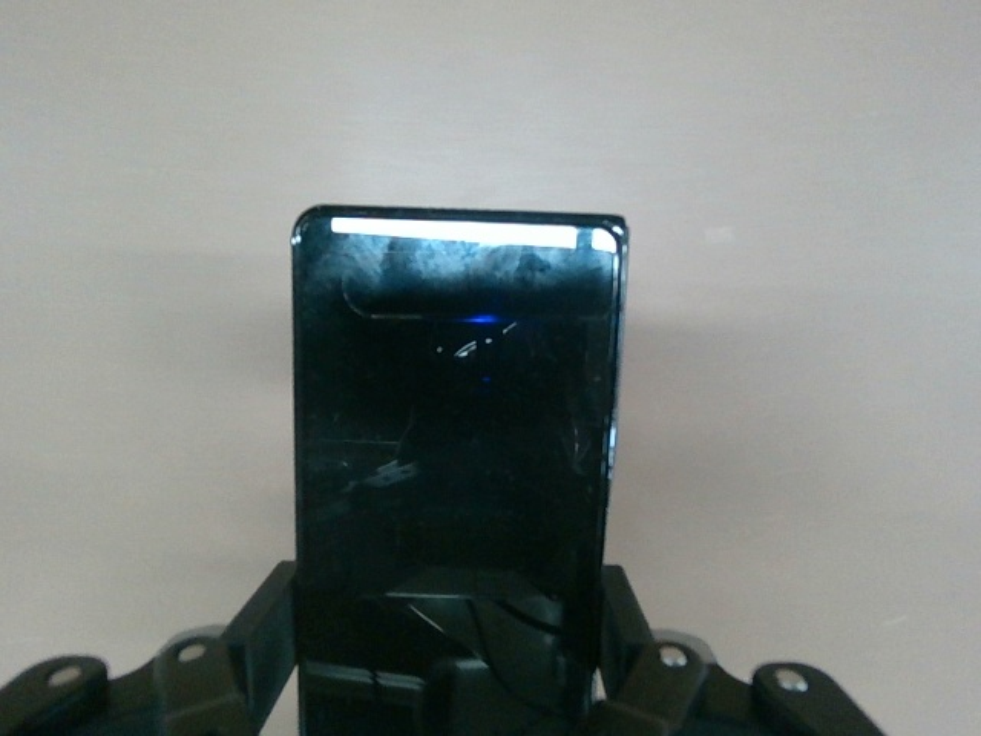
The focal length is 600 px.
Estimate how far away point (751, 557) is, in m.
0.243
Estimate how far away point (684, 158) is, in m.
0.216
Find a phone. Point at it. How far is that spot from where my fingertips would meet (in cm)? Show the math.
Where the fingertips would meet: at (455, 586), depth ≈ 16.4 cm
Phone: at (457, 333), depth ≈ 12.3 cm
Forward = object depth - fingertip depth = 12.3 - 16.4 = -4.1 cm
Right of the fingertips ≈ 0.3 cm
Down from the fingertips ≈ -6.7 cm
Straight-line distance = √(forward² + right² + down²) = √((-4.1)² + 0.3² + (-6.7)²) = 7.9 cm
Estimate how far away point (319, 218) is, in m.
0.119
